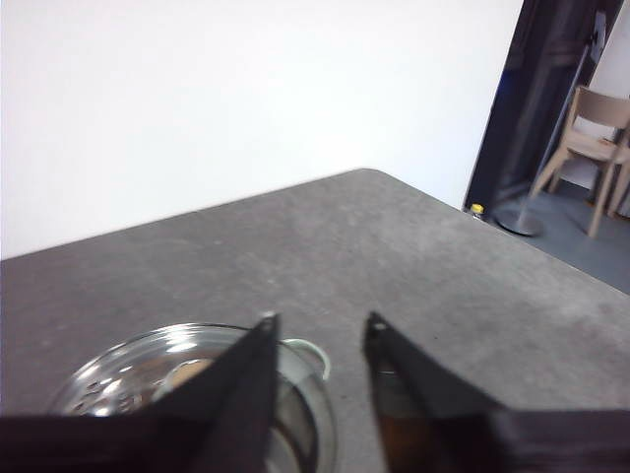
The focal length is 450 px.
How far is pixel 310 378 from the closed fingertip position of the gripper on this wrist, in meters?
0.313

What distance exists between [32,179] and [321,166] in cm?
60.5

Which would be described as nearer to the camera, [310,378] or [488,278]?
[310,378]

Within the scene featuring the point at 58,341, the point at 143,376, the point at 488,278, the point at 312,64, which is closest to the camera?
the point at 143,376

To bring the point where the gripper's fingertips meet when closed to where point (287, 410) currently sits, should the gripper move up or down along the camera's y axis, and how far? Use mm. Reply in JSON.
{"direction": "down", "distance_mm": 144}

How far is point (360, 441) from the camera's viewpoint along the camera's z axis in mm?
520

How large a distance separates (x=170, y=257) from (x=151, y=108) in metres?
0.253

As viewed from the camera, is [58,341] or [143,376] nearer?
[143,376]

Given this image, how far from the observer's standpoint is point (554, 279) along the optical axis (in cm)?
85.2

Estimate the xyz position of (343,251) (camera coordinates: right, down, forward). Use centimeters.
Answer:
(3.9, 2.8, 84.7)

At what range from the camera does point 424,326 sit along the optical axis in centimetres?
70.0

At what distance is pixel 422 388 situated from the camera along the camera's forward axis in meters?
0.090

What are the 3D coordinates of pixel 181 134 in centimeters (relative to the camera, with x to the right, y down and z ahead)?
(-25.5, -18.6, 81.3)

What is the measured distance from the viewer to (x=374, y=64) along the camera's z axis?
103.6cm

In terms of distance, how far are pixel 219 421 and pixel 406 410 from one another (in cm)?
4.3

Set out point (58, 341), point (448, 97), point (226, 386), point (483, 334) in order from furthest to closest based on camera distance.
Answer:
1. point (448, 97)
2. point (483, 334)
3. point (58, 341)
4. point (226, 386)

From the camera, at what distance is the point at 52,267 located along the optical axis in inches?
27.88

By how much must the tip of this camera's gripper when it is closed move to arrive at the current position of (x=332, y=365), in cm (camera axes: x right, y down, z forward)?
(1.4, 14.8, 48.0)

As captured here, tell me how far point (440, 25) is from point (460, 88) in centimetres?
24.1

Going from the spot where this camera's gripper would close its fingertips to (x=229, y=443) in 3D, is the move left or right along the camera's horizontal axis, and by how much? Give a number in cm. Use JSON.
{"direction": "left", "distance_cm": 1.9}

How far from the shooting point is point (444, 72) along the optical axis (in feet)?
4.009

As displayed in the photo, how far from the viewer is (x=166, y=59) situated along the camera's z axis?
0.731 m

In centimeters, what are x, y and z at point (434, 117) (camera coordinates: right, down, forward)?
(32.5, -34.6, 129.8)

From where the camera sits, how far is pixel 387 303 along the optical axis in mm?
736

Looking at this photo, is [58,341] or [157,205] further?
[157,205]

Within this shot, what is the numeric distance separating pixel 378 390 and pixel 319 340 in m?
0.532

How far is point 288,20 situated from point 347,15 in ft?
0.492
